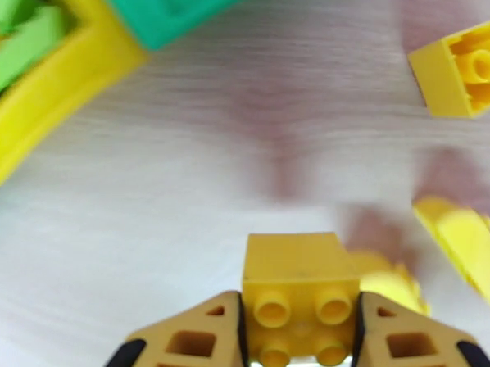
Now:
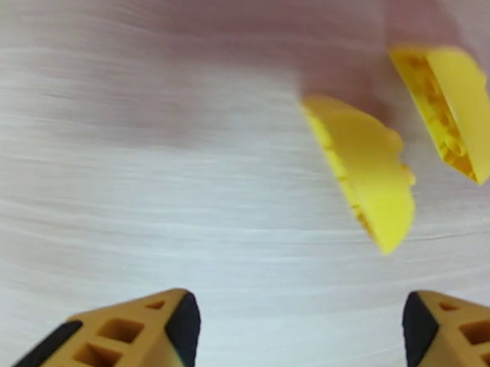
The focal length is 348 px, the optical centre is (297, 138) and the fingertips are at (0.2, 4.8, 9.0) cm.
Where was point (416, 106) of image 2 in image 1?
[439, 245]
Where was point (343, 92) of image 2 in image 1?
[377, 245]
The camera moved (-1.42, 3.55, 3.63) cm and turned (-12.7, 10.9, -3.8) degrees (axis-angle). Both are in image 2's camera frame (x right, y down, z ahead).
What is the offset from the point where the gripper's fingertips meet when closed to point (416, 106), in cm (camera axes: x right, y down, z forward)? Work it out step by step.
Same point in image 1: (439, 245)
Lens distortion: too large to triangulate
Depth by eye ≈ 14.7 cm
Right of the camera ≈ 5.3 cm
Down from the camera ≈ -1.5 cm
From the fingertips = (right, down, depth) - fingertips = (5.3, -1.5, 14.7) - (0.2, 4.8, 9.0) = (5.1, -6.3, 5.7) cm
Would the fingertips close on that exact spot? no
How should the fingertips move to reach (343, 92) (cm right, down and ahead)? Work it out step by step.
Same point in image 1: (377, 245)
Lens distortion: too large to triangulate
Depth by eye ≈ 13.9 cm
Right of the camera = (x - centre x) * depth / focal length = (343 - 297) * 13.9 / 348 = 1.8 cm
Down from the camera = (y - centre y) * depth / focal length = (92 - 138) * 13.9 / 348 = -1.8 cm
From the fingertips = (right, down, depth) - fingertips = (1.8, -1.8, 13.9) - (0.2, 4.8, 9.0) = (1.6, -6.6, 4.9) cm
Would the fingertips close on that exact spot? no
